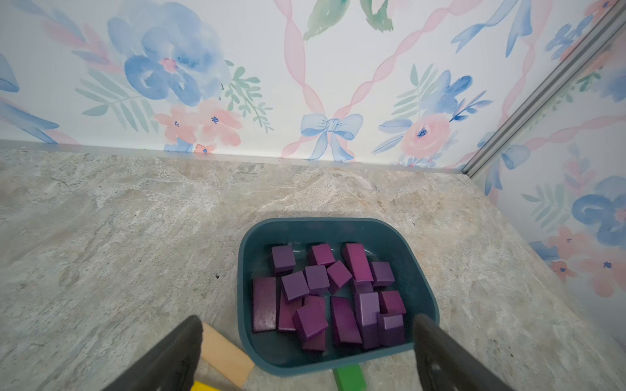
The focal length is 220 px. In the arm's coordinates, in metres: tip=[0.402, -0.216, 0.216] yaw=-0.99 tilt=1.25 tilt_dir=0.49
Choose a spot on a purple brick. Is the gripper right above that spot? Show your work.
Purple brick: pixel (264, 285)
Going straight down, the gripper lands at: (269, 374)
Offset right in the image ≈ -0.012 m
Offset up in the image ≈ 0.089 m
Image right, in the arm's axes = (cos(yaw), sin(yaw)) = (cos(-0.99), sin(-0.99)) = (0.549, -0.836)
Image up, in the arm's axes = (-sin(yaw), cos(yaw)) = (0.836, 0.549)
Move = offset right · image right + offset up · image up = -0.012 · (0.549, -0.836) + 0.089 · (0.836, 0.549) = (0.068, 0.059) m
New position = tip + move = (0.402, -0.216) + (0.068, 0.059) = (0.470, -0.157) m
Distance to move = √(0.068² + 0.059²) = 0.090 m
Lined up (within 0.02 m)? 0.090 ≥ 0.02, so no
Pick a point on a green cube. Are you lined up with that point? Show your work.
Green cube: pixel (349, 375)
Going straight down, the gripper lands at: (269, 374)
Offset right in the image ≈ 0.095 m
Offset up in the image ≈ 0.008 m
Image right, in the arm's axes = (cos(yaw), sin(yaw)) = (cos(-0.99), sin(-0.99)) = (0.549, -0.836)
Image up, in the arm's axes = (-sin(yaw), cos(yaw)) = (0.836, 0.549)
Move = offset right · image right + offset up · image up = 0.095 · (0.549, -0.836) + 0.008 · (0.836, 0.549) = (0.059, -0.075) m
New position = tip + move = (0.402, -0.216) + (0.059, -0.075) = (0.461, -0.291) m
Distance to move = √(0.059² + (-0.075)²) = 0.095 m
Lined up (within 0.02 m)? 0.095 ≥ 0.02, so no
